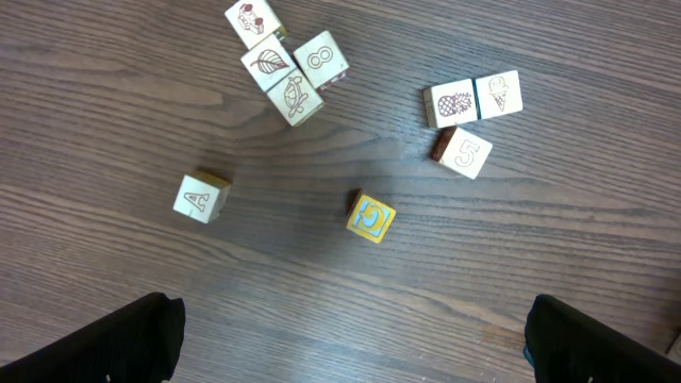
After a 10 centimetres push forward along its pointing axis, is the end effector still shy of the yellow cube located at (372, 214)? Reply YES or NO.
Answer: YES
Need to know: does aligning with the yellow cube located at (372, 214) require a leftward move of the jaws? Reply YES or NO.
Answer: NO
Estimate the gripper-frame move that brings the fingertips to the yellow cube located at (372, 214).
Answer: right: 2.4 centimetres, down: 5.9 centimetres, forward: 16.0 centimetres
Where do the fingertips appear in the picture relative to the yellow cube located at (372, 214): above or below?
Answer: below
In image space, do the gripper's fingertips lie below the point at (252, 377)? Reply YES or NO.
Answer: NO
